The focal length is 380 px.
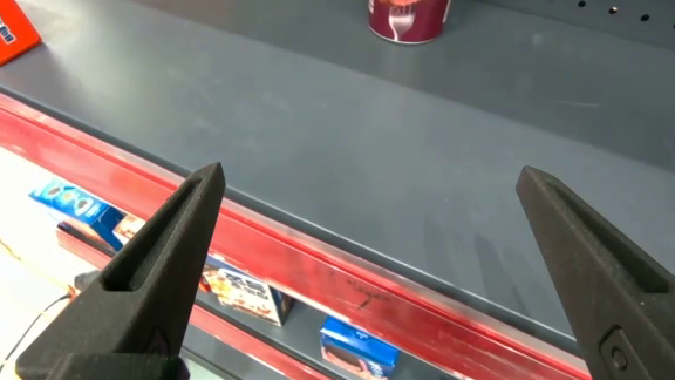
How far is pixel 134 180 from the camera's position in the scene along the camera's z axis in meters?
0.27

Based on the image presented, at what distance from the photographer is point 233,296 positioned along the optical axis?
1.874ft

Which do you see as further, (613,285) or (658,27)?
(658,27)

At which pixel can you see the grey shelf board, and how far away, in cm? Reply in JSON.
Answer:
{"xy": [324, 107], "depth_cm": 29.0}

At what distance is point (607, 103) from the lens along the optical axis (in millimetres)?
302

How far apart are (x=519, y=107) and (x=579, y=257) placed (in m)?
0.24

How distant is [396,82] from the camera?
30.9 cm

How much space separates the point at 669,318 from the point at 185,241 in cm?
10.2

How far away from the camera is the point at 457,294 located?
0.21 metres

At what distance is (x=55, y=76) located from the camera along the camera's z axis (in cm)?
30.7

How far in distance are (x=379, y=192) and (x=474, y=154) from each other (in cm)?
7.7

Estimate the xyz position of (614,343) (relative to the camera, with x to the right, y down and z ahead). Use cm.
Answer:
(5.8, 3.2, 7.9)

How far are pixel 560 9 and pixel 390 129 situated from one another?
9.32 inches

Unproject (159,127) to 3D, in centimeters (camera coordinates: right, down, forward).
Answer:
(-12.7, -4.5, 27.7)

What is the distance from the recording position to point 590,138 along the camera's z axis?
27.9 centimetres

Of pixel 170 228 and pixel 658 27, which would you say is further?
pixel 658 27

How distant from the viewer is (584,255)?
8.9 cm

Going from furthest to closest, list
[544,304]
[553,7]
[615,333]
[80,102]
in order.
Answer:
[553,7], [80,102], [544,304], [615,333]
